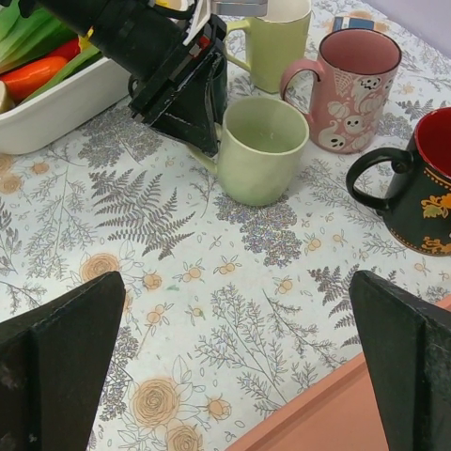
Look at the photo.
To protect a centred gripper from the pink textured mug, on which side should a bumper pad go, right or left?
Right
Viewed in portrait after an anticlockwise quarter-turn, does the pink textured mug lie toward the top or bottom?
Top
